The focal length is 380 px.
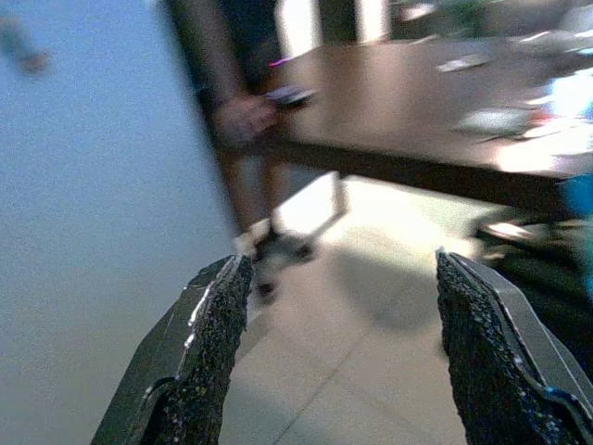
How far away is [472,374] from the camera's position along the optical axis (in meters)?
0.084

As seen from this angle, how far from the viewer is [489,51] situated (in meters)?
0.932

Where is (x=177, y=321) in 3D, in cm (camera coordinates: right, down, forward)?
(-2.6, 2.1, 8.0)

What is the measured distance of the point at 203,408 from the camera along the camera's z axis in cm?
7.7

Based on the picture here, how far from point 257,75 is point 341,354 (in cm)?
76.6

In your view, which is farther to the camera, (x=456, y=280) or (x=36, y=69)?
(x=36, y=69)

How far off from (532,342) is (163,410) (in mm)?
70

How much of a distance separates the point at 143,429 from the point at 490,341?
0.220 feet

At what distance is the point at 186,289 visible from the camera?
0.091 metres

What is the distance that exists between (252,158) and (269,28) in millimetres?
352

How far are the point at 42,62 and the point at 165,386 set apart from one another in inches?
25.32

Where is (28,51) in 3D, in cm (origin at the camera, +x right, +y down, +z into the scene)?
(-38.1, -23.9, 52.7)

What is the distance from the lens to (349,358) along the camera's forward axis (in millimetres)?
1017

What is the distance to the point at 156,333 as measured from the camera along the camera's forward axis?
0.078 meters

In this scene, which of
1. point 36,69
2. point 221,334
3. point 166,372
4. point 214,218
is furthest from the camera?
point 214,218

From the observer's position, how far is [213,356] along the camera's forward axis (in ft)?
0.275

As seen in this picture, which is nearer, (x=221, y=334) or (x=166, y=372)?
(x=166, y=372)

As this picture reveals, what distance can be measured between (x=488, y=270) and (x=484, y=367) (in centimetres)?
2.6

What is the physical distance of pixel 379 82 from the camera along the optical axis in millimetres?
878

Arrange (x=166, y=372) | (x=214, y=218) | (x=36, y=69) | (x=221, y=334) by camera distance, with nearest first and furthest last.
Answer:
(x=166, y=372), (x=221, y=334), (x=36, y=69), (x=214, y=218)

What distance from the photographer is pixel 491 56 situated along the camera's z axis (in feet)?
2.971

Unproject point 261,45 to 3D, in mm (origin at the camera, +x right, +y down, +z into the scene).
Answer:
(-93, -431, 922)
